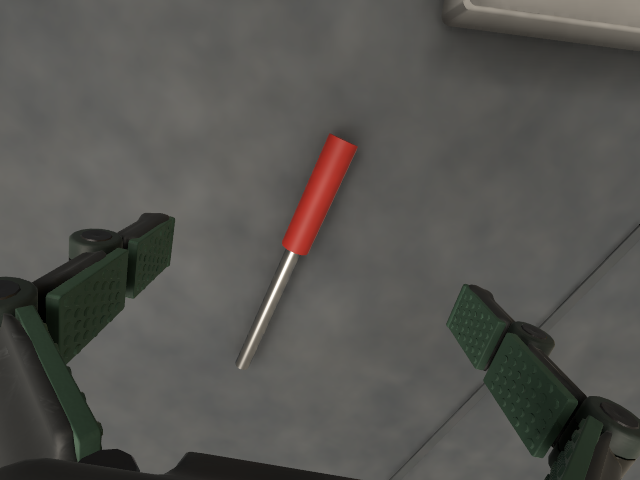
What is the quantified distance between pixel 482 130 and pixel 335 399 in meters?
0.334

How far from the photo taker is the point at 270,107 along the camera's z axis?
0.311 metres

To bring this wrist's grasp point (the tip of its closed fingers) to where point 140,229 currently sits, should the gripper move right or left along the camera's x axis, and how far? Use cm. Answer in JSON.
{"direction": "left", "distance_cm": 6.9}

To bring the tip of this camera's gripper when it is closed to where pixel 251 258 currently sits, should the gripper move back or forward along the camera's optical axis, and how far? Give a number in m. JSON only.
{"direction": "forward", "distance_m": 0.190}

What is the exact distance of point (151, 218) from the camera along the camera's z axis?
0.484 feet

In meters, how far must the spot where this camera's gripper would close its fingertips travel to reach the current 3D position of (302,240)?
0.157

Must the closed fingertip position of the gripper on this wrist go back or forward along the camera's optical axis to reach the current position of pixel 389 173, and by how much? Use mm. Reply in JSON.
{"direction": "forward", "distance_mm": 162}

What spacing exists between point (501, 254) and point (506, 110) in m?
0.140

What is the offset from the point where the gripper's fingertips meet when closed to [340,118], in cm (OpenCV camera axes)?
(1.9, -12.5, 14.5)

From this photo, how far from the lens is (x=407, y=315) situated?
384mm

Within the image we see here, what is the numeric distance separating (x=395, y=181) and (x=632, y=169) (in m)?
0.223

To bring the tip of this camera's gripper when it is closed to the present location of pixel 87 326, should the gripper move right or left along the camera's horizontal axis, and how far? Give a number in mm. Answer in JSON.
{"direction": "left", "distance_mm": 69}

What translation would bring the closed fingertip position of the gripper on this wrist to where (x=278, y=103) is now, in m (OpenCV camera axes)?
(-0.036, -0.136, 0.141)

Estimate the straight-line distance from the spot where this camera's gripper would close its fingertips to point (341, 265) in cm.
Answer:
19.5

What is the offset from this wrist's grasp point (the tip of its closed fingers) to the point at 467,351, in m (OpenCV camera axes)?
(0.066, 0.033, -0.013)

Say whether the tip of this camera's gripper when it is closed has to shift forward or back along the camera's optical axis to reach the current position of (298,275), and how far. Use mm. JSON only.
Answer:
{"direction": "forward", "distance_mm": 197}

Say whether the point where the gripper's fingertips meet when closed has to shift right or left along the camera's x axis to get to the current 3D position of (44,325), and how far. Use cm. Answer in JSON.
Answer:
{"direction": "left", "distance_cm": 6.2}

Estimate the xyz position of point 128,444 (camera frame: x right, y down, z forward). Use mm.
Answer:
(-241, 257, 444)

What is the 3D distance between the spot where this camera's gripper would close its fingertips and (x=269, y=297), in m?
0.193

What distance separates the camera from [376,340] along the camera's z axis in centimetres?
39.5
